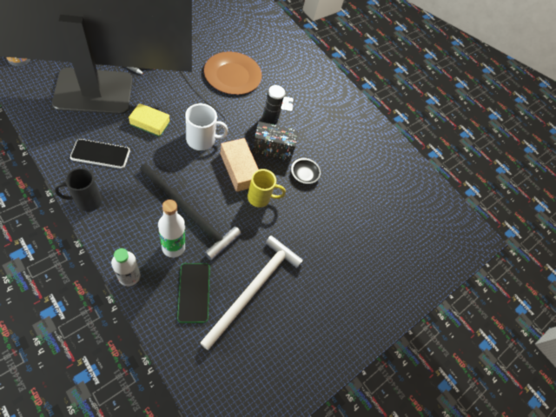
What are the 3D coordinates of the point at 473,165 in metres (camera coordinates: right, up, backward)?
(1.199, 0.263, -2.598)

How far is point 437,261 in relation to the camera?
1.255m

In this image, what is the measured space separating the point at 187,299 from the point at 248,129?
0.585 m

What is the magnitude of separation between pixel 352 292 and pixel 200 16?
1140 millimetres

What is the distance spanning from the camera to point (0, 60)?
4.348 feet

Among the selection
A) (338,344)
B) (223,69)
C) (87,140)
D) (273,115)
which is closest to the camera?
(338,344)

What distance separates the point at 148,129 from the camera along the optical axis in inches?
50.29

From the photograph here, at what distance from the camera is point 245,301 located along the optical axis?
107.5 centimetres

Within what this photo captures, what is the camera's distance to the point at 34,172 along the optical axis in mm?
2072

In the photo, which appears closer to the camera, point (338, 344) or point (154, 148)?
point (338, 344)

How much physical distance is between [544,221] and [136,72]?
2.355 metres

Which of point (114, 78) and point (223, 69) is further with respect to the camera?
point (223, 69)

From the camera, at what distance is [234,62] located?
148.9 cm

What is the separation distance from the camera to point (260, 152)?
1.317 m

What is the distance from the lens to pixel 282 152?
4.270 feet

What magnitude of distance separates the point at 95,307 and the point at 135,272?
958mm

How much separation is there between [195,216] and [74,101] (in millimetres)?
540

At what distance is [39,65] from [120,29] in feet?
1.294

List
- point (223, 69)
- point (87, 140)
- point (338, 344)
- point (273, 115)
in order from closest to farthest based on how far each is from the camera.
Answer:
point (338, 344), point (87, 140), point (273, 115), point (223, 69)

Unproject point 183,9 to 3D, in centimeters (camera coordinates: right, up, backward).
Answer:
(-24.3, 51.2, -109.5)

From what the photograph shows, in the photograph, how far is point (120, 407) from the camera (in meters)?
1.664

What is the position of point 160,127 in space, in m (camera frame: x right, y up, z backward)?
(-0.352, 0.243, -1.268)

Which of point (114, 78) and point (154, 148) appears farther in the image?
point (114, 78)
